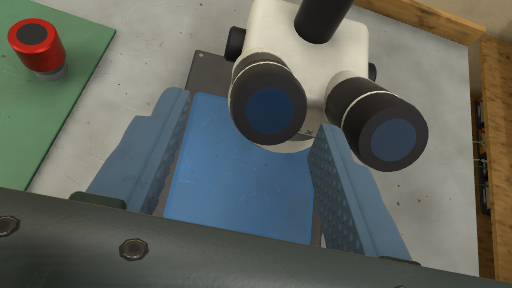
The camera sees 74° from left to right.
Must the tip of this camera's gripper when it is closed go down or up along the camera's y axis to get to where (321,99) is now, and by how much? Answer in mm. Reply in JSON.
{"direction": "up", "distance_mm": 21}

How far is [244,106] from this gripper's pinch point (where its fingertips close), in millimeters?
10

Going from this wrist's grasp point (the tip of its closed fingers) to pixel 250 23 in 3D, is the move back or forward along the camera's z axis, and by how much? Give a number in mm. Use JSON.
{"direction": "forward", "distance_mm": 86}

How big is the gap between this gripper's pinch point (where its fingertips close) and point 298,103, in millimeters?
24

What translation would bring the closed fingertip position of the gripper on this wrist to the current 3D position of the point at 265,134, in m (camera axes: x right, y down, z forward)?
(0.006, 0.004, 0.007)

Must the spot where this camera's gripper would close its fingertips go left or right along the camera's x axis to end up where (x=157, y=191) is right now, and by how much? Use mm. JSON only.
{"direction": "left", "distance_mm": 29}

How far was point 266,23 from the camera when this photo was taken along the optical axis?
0.776 ft

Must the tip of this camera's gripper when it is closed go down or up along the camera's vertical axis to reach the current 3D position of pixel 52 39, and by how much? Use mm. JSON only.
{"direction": "up", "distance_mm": 106}

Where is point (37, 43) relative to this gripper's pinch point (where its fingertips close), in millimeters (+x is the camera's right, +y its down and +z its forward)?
(-232, -100, 212)

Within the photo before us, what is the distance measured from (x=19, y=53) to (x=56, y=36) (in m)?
0.041

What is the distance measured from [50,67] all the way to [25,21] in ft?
0.172

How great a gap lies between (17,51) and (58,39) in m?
0.042

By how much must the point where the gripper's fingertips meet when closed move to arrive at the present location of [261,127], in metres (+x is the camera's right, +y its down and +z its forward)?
(0.004, 0.000, 0.006)

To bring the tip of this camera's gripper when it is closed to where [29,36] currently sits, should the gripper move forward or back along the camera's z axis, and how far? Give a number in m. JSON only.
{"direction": "forward", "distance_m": 0.213}

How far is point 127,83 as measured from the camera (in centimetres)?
44.6

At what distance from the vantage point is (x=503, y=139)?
3.905 feet

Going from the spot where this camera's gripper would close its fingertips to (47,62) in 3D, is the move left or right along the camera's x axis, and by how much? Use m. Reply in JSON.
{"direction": "left", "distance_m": 0.232}

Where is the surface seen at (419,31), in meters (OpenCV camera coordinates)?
(0.293, -0.201, 0.609)

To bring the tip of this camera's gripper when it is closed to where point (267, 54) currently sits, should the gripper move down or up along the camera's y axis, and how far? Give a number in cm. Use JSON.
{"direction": "up", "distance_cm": 4.4}

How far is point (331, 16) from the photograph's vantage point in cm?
21.4
